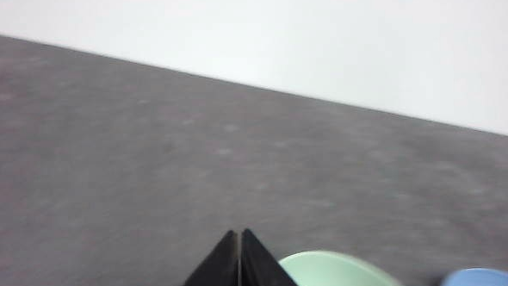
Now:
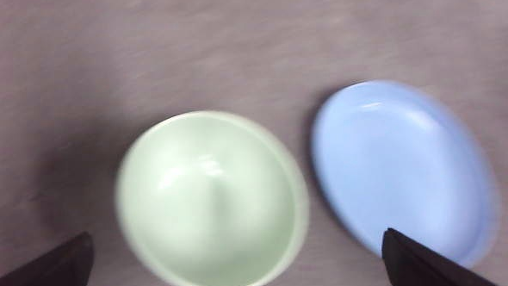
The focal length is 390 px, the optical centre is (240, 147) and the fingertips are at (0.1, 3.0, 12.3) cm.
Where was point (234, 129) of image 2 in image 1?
[364, 275]
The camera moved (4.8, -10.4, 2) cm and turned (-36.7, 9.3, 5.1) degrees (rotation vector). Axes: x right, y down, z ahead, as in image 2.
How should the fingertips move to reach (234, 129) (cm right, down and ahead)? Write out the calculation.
Match in image 1: (364, 275)
Lens distortion: small
Corrected for the turn = (364, 275) rotated by (36.7, -9.3, -5.1) degrees = (295, 7)
Parallax in y = 7 - 129 = -122 px
Pixels from centre = 7 - 147 = -140 px
Depth = (focal length * move down - pixels from centre * move ahead) / parallax = (390 * (-10.4) - (-140) * 2) / (-122) = (-4056 - (-280)) / (-122) = -3776 / (-122) = 31.0 cm
Right of the camera = (x - centre x) * depth / focal length = (234 - 240) * 31.0 / 390 = -0.5 cm
Down from the camera = (y - centre y) * depth / focal length = (129 - 147) * 31.0 / 390 = -1.4 cm
From the fingertips = (right, down, depth) - fingertips = (-0.5, -1.4, 31.0) - (0.1, 3.0, 12.3) = (-0.6, -4.4, 18.7) cm
Between the fingers? no
